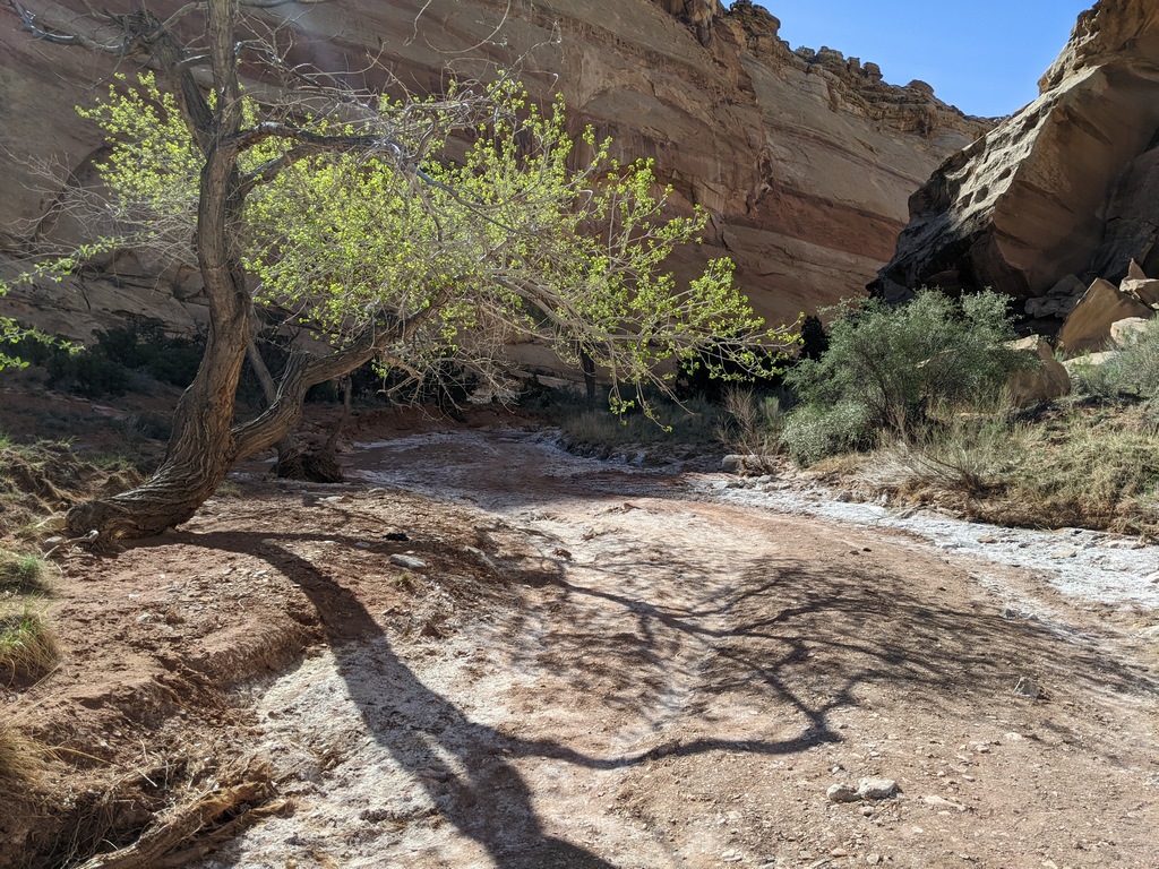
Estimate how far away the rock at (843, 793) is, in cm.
370.0
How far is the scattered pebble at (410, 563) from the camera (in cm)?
710.0
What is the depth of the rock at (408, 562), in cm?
710.0
